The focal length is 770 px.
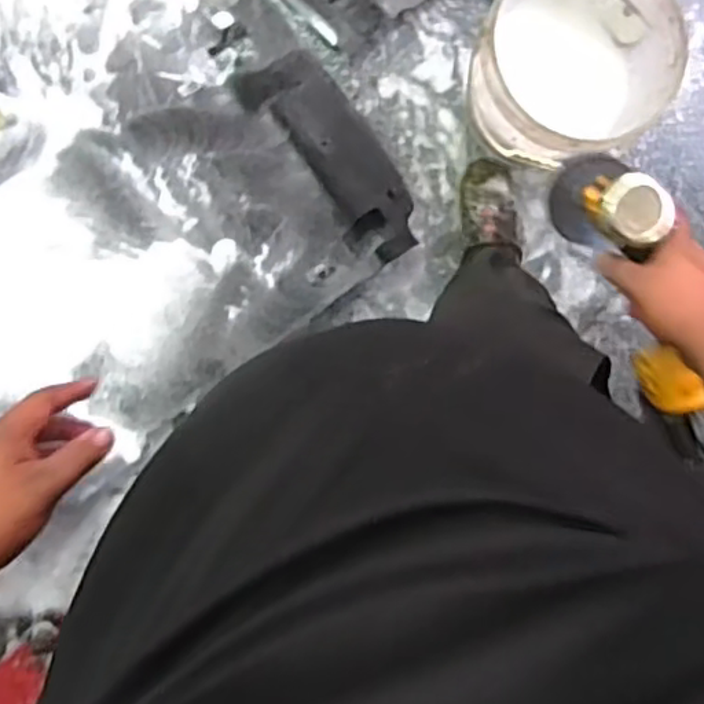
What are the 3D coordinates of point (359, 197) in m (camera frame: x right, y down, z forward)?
(0.019, -0.276, 1.316)

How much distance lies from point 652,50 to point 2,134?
3.553 ft

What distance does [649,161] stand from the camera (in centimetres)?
139.1

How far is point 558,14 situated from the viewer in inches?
47.06

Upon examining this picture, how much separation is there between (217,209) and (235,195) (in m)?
0.04

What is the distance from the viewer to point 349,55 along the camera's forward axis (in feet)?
4.44

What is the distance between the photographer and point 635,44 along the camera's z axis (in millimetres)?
1160

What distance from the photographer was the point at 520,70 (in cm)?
127.4

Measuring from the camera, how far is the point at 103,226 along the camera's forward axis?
1.36 m

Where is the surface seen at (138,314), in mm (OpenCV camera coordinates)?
(-357, -82, 1398)

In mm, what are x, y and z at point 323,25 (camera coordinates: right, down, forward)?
(-48, -601, 1343)

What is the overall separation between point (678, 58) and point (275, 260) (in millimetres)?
742

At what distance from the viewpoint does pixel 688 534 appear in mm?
317

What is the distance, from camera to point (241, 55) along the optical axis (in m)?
1.32

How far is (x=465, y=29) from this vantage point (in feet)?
4.44
